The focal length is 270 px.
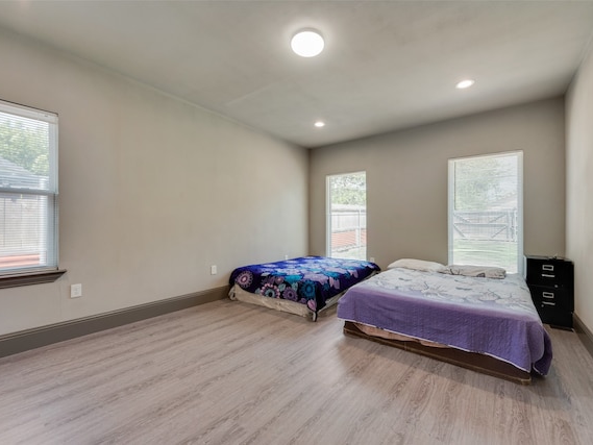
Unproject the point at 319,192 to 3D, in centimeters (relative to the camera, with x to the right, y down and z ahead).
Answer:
(49, -63, 559)

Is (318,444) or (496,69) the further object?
(496,69)

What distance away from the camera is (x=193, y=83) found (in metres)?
3.11

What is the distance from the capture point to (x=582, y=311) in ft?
8.24

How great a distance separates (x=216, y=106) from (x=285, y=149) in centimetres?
169

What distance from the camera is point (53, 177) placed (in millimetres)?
2533

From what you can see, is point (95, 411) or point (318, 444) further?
point (95, 411)

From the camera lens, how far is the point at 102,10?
2034 millimetres

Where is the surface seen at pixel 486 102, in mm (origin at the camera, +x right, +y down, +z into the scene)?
(2476, -1561, 3419)

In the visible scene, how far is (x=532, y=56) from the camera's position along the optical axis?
2.47m

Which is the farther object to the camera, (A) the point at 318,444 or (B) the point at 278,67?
(B) the point at 278,67

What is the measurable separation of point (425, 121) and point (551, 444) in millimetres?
3906

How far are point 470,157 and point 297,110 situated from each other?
8.58ft

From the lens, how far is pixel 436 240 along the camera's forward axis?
4.09 m

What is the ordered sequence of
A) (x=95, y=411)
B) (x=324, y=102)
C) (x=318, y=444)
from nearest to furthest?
(x=318, y=444) → (x=95, y=411) → (x=324, y=102)

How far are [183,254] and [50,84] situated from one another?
6.92ft

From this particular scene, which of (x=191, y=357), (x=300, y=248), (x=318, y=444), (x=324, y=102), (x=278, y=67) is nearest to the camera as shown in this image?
(x=318, y=444)

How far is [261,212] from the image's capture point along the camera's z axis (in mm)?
4630

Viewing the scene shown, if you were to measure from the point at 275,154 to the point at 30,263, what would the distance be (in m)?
3.55

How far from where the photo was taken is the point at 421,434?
144 cm

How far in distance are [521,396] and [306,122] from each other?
393cm

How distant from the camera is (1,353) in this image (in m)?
2.27

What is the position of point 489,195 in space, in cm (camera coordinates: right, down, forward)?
(275, -39, 374)
